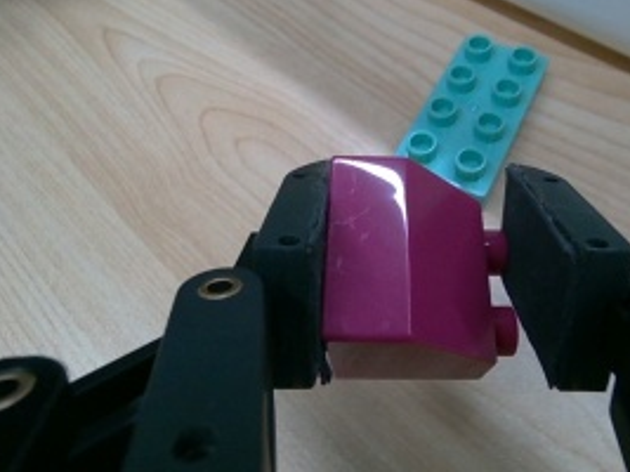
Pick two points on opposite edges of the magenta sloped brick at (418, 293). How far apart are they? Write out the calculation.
Actual span ≈ 3.8 cm
Edges: (418, 166), (418, 378)
Apparent span = 378 - 166 = 212 px
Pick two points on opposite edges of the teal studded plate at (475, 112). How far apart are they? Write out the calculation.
Actual span ≈ 3.1 cm
Edges: (437, 86), (517, 130)
Apparent span = sqrt((517 - 437)^2 + (130 - 86)^2) = 91 px
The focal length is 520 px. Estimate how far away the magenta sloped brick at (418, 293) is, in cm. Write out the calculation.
Depth = focal length * actual span / apparent span = 520 * 3.8 / 212 = 9.3 cm
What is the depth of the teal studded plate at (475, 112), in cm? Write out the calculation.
Depth = focal length * actual span / apparent span = 520 * 3.1 / 91 = 17.7 cm
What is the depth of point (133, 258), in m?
0.16
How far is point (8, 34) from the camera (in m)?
0.23
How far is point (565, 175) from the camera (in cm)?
16.4
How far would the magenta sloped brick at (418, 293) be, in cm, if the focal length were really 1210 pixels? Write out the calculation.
Depth = focal length * actual span / apparent span = 1210 * 3.8 / 212 = 21.7 cm
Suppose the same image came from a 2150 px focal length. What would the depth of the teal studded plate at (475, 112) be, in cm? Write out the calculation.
Depth = focal length * actual span / apparent span = 2150 * 3.1 / 91 = 73.2 cm
